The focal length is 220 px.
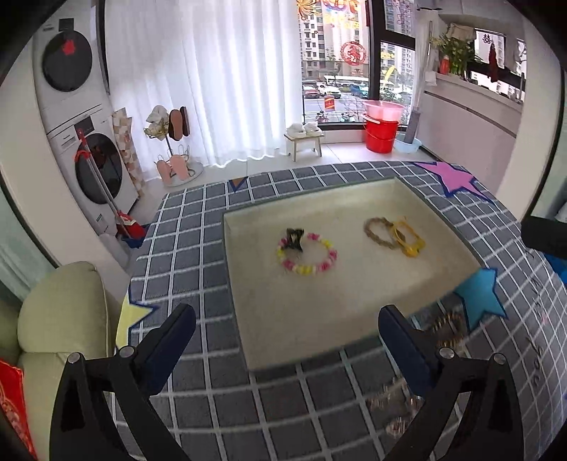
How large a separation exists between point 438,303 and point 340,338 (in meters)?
0.126

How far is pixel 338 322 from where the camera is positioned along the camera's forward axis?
0.200 meters

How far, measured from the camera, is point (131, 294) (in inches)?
9.34

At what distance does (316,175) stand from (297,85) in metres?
1.468

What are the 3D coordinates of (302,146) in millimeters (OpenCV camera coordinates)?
(142, -805, 1716)

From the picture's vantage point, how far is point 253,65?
120.8 centimetres

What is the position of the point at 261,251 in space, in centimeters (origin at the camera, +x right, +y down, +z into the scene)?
(-3.0, 1.1, 27.1)

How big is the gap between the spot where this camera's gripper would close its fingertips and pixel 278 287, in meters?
0.104

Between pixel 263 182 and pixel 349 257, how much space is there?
22.3 cm

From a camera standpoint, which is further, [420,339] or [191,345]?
[191,345]

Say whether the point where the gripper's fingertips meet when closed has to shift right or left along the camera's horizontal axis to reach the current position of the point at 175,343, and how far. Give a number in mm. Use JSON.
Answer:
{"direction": "left", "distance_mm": 48}

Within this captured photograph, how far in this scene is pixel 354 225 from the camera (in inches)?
11.47

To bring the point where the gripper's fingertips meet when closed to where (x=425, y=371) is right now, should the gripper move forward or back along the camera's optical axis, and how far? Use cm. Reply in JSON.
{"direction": "back", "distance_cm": 7.5}

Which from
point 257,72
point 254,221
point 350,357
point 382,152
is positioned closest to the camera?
point 350,357

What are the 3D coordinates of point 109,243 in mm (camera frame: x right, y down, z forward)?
(-925, 6, 872)

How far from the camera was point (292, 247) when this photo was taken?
265 mm

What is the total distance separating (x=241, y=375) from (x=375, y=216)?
0.888 feet

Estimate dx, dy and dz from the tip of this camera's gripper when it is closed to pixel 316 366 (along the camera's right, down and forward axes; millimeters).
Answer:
(28, 77, 44)

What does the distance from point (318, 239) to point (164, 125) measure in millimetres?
1644

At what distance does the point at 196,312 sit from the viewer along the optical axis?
0.221 metres

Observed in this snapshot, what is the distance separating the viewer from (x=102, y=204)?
1013mm

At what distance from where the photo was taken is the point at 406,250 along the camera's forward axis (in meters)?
0.246

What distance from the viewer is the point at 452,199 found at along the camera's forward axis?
1.093ft

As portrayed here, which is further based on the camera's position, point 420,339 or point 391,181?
point 391,181

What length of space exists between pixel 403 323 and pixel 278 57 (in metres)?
1.784

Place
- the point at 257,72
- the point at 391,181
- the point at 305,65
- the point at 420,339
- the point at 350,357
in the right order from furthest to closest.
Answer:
the point at 305,65, the point at 257,72, the point at 391,181, the point at 350,357, the point at 420,339

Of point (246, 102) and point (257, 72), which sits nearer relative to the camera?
point (257, 72)
